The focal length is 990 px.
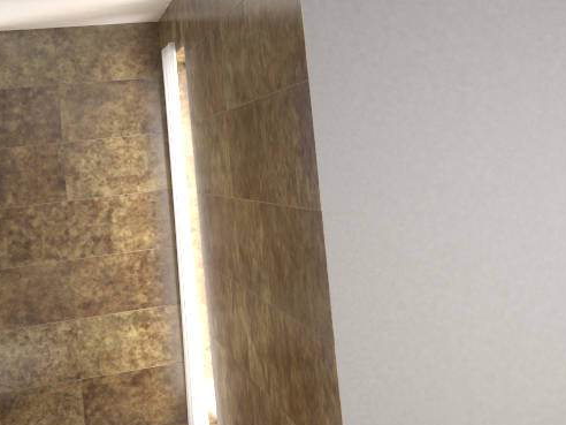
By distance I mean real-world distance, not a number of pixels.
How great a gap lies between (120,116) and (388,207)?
3883 millimetres

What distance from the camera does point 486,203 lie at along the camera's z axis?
283 centimetres

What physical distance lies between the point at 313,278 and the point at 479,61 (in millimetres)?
781

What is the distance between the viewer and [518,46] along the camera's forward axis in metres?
2.83

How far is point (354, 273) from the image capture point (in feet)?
9.04

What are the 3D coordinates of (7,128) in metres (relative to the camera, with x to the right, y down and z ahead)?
(-1.66, -0.52, 6.24)

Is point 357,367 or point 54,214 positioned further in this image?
point 54,214

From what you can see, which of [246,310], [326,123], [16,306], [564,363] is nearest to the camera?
[326,123]

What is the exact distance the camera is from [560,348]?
2.89m

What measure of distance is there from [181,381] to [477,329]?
3.94m

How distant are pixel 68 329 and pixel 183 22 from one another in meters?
2.19

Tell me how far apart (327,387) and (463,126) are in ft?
2.70

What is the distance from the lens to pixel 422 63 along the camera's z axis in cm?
277

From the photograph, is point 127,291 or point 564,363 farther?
point 127,291

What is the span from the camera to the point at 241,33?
11.9ft

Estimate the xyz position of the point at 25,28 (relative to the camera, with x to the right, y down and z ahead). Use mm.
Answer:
(-1565, -1132, 6190)

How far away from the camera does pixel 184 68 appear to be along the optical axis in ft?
20.5

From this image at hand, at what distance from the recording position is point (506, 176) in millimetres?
2840

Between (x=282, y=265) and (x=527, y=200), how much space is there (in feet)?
2.85

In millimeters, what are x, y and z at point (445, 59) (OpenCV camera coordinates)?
(463, -434, 2788)

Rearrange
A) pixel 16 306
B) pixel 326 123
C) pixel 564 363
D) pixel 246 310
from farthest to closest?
pixel 16 306, pixel 246 310, pixel 564 363, pixel 326 123

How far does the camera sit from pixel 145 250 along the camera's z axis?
21.2 ft
